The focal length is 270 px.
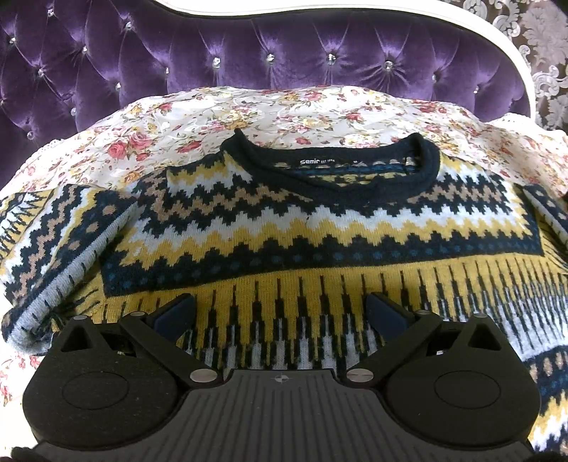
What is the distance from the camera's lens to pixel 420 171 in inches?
7.81

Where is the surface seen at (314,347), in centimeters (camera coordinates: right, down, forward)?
(1.6, 5.2, 11.7)

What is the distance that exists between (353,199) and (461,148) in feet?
0.66

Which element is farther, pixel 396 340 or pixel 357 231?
pixel 357 231

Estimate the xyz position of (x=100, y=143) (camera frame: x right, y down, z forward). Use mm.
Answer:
(-242, -126, 279)

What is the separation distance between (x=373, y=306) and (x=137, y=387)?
0.10 m

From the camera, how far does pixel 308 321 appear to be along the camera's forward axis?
0.13 meters

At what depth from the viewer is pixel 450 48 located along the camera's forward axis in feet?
0.94

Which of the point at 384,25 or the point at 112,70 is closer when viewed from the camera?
the point at 384,25

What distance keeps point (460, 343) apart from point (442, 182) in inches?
6.68

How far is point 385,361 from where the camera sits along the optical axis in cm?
6.5

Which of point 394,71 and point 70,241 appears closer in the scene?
point 70,241

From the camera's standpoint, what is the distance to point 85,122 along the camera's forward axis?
1.206 feet

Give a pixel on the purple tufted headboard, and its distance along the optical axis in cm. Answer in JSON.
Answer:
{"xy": [213, 53], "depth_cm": 35.2}

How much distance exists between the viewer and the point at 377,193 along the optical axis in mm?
184

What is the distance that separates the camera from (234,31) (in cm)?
33.0

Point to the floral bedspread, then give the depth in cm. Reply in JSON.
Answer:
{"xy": [249, 110], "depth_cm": 29.7}

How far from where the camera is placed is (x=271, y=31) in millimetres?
326

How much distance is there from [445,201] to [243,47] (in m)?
0.38

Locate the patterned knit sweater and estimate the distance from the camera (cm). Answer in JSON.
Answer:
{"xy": [284, 220], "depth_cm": 16.8}
